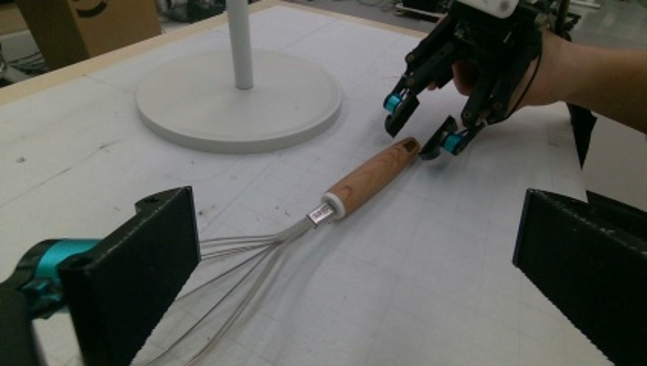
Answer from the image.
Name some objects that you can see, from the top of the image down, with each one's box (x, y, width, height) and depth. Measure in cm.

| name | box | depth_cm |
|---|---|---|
| brown cardboard box | [17, 0, 143, 69] | 141.1 |
| white round stand | [136, 50, 206, 104] | 31.9 |
| whisk with wooden handle | [150, 137, 270, 227] | 22.9 |

